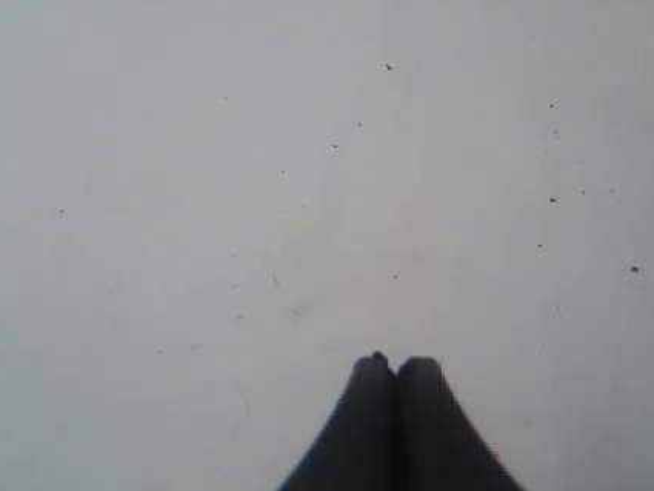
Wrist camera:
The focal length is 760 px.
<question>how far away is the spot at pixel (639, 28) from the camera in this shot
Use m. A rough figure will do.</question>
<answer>approx. 0.31 m</answer>
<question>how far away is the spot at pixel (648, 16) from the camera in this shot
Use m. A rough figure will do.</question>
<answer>approx. 0.32 m</answer>
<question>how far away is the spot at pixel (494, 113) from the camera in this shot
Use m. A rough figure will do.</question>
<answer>approx. 0.30 m</answer>
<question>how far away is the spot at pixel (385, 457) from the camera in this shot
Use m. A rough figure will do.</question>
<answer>approx. 0.09 m</answer>
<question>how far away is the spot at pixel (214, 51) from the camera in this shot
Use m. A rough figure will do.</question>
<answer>approx. 0.36 m</answer>
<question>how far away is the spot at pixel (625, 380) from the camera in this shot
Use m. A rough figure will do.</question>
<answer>approx. 0.22 m</answer>
